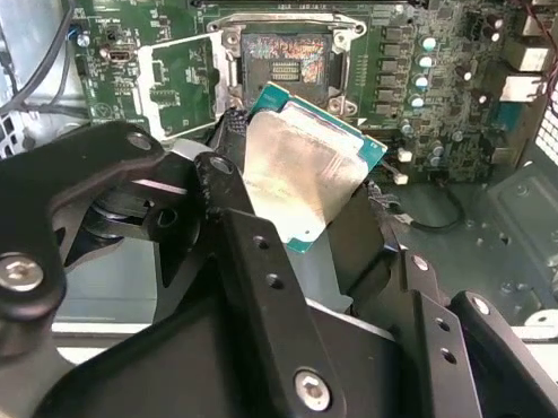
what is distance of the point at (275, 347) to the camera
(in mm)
Around 65 millimetres.
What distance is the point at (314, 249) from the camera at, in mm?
It's about 299 millimetres away.
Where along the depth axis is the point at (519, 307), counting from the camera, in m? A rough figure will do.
0.25 metres from the camera.
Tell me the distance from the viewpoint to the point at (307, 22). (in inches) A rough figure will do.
Depth: 11 inches.
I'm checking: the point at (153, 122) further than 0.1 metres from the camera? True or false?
True.
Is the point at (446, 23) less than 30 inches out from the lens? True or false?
True.
